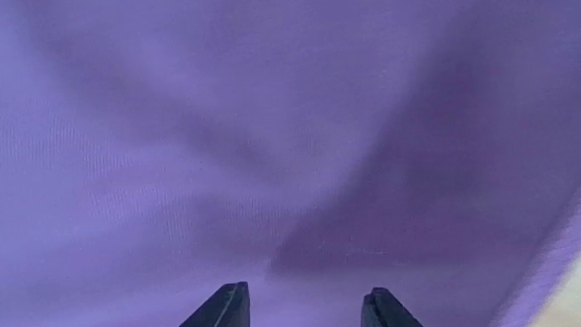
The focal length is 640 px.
Depth estimate for the point at (356, 68), please. Report lengths in centimetres. Return JSON.

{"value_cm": 15.6}

Depth estimate for the point at (258, 309), please. Report lengths in centimetres. Return JSON.

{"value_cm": 18.3}

Depth estimate for the point at (98, 286), please. Report lengths in centimetres. Return JSON.

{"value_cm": 19.4}

